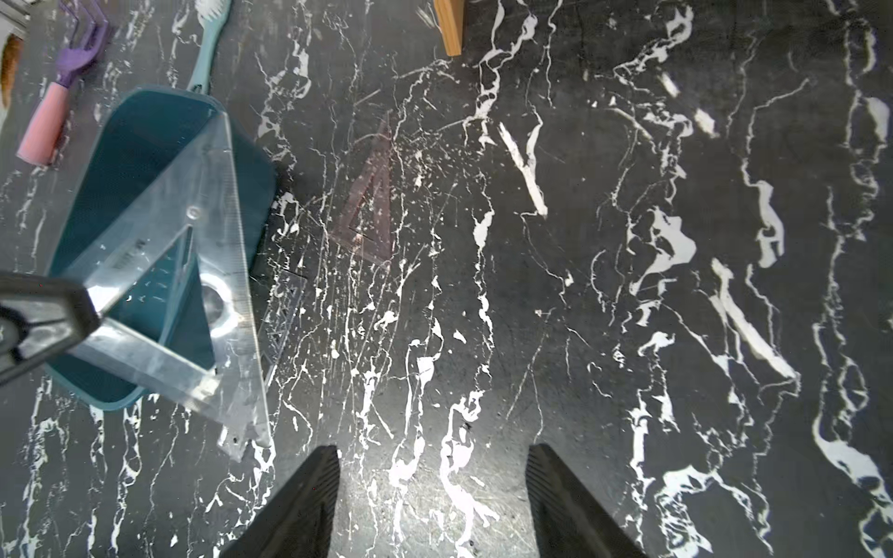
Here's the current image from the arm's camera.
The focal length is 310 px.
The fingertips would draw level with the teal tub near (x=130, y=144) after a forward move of 0.287m.
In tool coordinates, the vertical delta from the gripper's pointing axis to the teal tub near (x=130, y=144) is 0.063m up.
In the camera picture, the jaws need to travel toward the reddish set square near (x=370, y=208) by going up.
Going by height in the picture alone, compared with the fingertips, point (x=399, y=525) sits lower.
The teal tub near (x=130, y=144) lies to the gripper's left.
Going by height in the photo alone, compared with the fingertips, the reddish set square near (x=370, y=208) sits higher.
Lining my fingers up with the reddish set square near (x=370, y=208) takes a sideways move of 0.063m to the left.
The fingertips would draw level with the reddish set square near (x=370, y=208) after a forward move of 0.215m.
